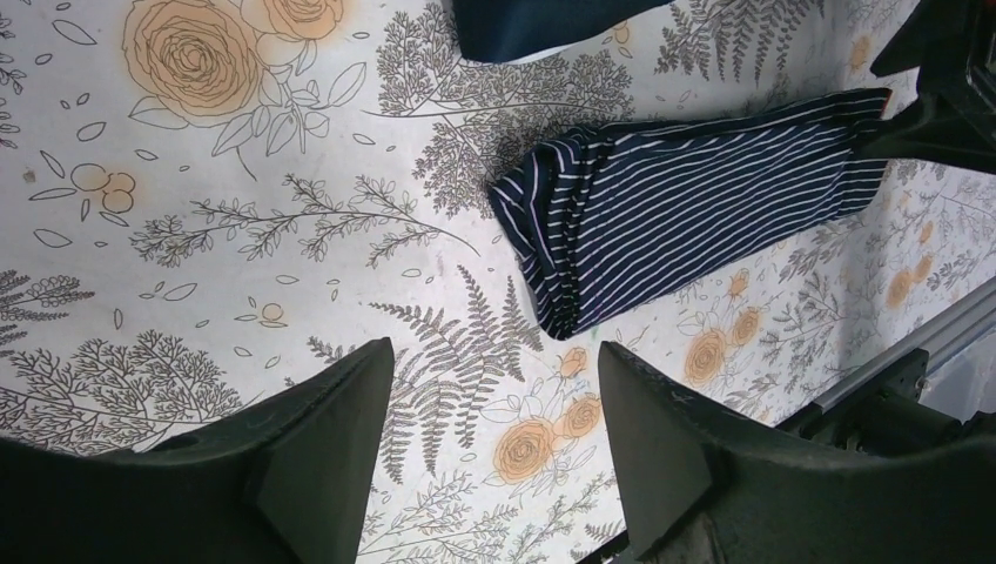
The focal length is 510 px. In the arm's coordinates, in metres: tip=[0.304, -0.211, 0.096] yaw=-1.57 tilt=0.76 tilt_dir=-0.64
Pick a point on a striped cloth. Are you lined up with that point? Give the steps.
Striped cloth: at (634, 205)
Going straight down, the gripper lands at: (397, 281)
Error right in the picture ≈ 0.111 m
Error up in the picture ≈ 0.029 m
Picture right, in the arm's axes = (cos(yaw), sin(yaw)) = (cos(-1.57), sin(-1.57)) = (0.001, -1.000)
Picture up, in the arm's axes = (-sin(yaw), cos(yaw)) = (1.000, 0.001)
Move = error right · picture right + error up · picture up = 0.111 · (0.001, -1.000) + 0.029 · (1.000, 0.001) = (0.029, -0.111) m
Target = tip + move = (0.304, -0.211) + (0.029, -0.111) = (0.333, -0.322) m
Length of the move = √(0.029² + (-0.111)²) = 0.115 m
Lined up (within 0.02 m)? 0.115 ≥ 0.02, so no
